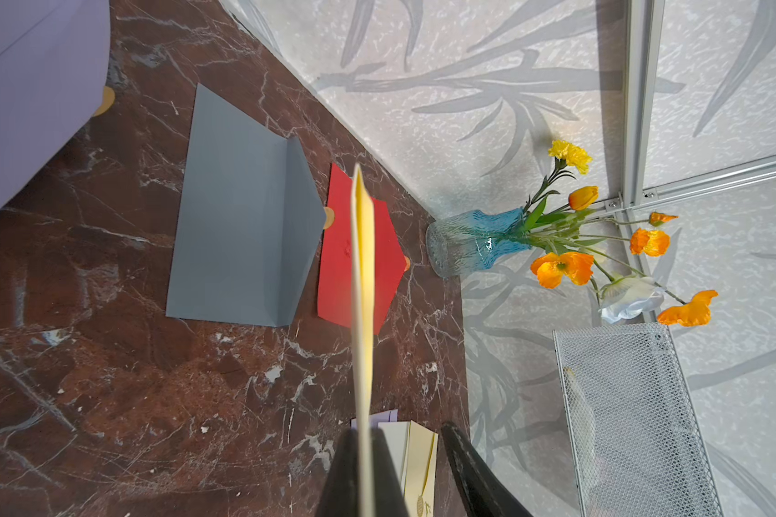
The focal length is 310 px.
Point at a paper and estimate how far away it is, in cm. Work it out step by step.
Position in the image: (251, 220)
Edge pixels: (237, 323), (264, 127)
Size in the image = √((264 − 237)² + (323 − 127)²) = 198 px
Real size ≈ 21.9 cm
Depth = focal length × real size ÷ size in the image = 310 × 21.9 ÷ 198 = 34.3 cm
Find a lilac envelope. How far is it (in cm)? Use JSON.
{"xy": [17, 72], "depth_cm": 20.3}
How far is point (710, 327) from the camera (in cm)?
58.6
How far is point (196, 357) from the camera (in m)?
0.264
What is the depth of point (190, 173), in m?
0.287
